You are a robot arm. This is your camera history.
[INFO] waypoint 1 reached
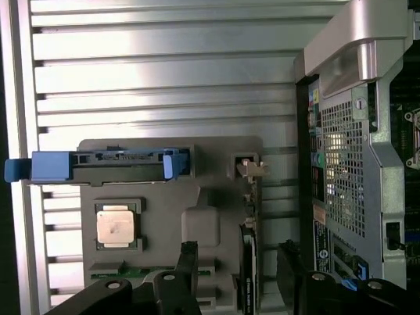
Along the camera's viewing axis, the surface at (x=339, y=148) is 27.8 cm out.
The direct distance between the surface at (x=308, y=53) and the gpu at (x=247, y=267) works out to 22.3 cm.
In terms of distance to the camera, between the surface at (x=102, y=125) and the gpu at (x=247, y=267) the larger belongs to the surface at (x=102, y=125).
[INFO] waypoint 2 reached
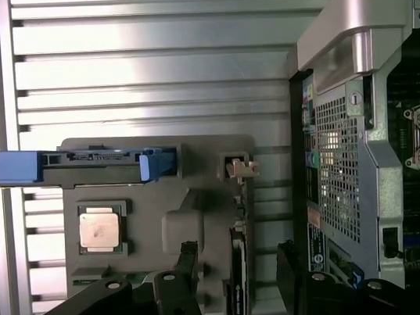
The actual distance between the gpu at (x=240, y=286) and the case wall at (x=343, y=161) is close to 14.7 cm.
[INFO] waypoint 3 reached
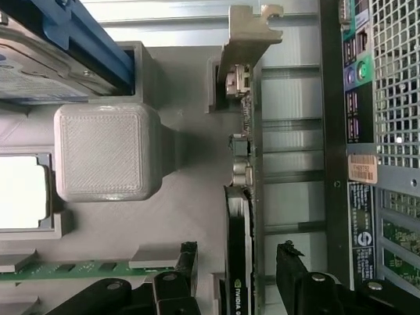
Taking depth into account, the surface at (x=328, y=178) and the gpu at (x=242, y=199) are 9.1 cm apart.
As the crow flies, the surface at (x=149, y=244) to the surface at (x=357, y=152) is 16.1 cm.
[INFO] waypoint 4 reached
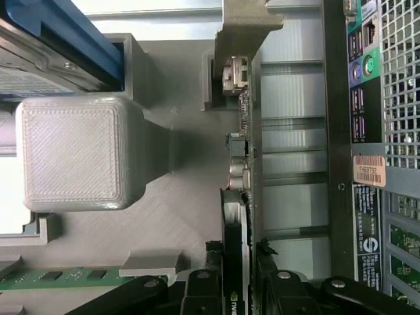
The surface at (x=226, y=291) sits 13.3 cm from the camera.
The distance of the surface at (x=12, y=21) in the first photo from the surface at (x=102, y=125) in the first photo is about 16.5 cm.
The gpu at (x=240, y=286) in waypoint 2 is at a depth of 28.3 cm.
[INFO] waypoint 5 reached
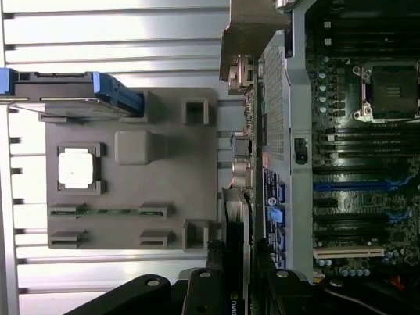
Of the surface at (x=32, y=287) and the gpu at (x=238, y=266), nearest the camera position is the gpu at (x=238, y=266).
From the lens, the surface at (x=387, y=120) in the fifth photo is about 37.0 cm away.
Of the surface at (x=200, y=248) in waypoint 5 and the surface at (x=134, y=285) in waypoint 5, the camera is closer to the surface at (x=134, y=285) in waypoint 5.
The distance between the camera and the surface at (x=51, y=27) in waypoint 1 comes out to 37.9 cm.
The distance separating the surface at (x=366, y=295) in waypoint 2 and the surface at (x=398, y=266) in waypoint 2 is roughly 12.5 cm.
